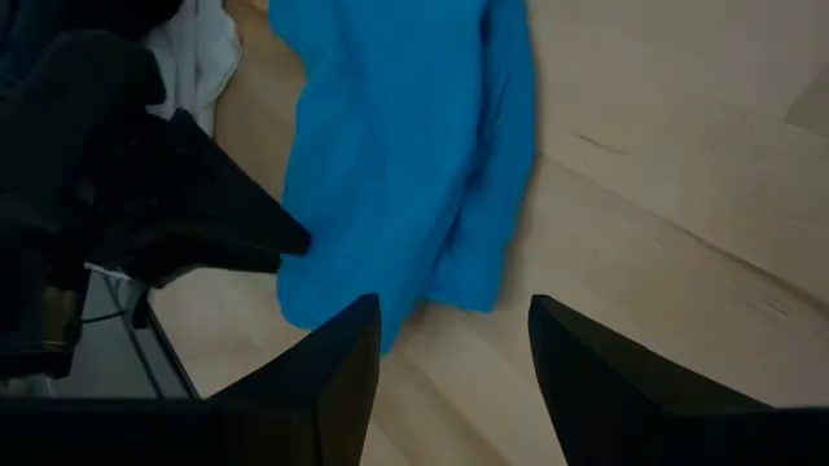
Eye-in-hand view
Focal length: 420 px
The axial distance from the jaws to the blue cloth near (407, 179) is 121 mm.
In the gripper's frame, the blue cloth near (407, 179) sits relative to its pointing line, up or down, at 6 mm up.
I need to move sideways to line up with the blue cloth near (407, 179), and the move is 16 mm left.
